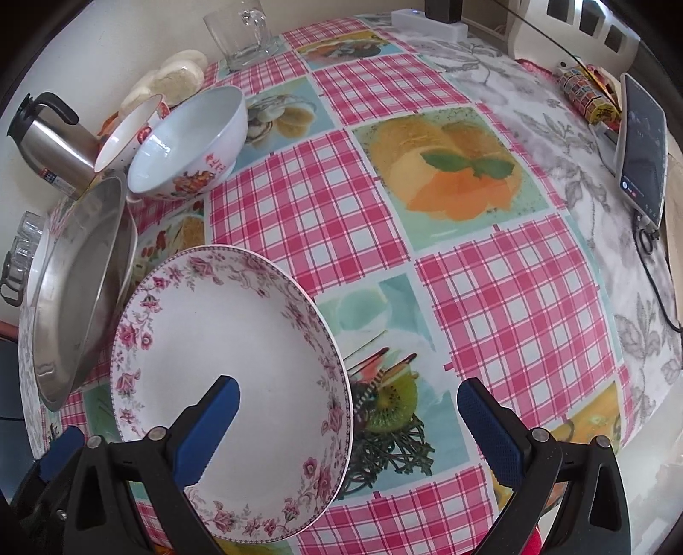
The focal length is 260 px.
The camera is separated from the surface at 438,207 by 0.15m.
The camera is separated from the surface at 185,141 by 0.17m.
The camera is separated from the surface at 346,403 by 0.10m.
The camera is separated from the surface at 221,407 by 0.09m.
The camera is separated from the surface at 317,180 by 0.17m.
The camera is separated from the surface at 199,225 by 0.18m.
